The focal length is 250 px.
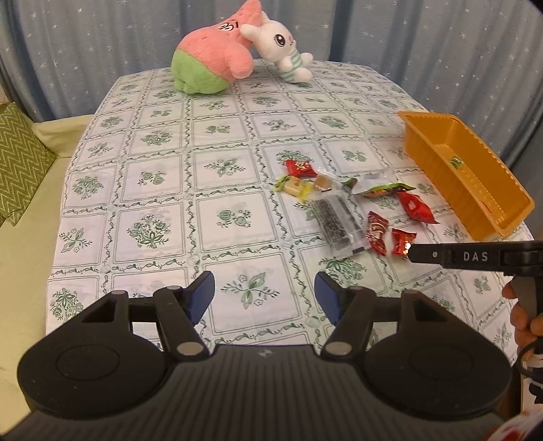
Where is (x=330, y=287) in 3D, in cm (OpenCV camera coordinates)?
(3.0, 3.3, 10.9)

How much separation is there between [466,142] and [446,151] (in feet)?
0.182

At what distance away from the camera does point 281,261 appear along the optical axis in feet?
0.857

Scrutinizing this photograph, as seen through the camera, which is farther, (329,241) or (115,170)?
(115,170)

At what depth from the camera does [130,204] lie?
0.291m

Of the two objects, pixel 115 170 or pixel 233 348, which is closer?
pixel 233 348

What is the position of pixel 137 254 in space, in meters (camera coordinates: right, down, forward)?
(-0.139, 0.044, 0.250)

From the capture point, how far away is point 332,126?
417mm

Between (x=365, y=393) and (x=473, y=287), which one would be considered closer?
(x=365, y=393)

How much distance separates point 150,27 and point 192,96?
46.8cm

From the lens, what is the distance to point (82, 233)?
255 millimetres

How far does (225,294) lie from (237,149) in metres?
0.218

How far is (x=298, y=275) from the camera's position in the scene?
0.253 meters

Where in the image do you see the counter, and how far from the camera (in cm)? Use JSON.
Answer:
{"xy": [153, 190], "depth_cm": 30.7}

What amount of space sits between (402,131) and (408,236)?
0.920ft

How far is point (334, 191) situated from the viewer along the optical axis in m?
0.326

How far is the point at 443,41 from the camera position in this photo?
59.0cm

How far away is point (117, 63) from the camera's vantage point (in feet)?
2.269
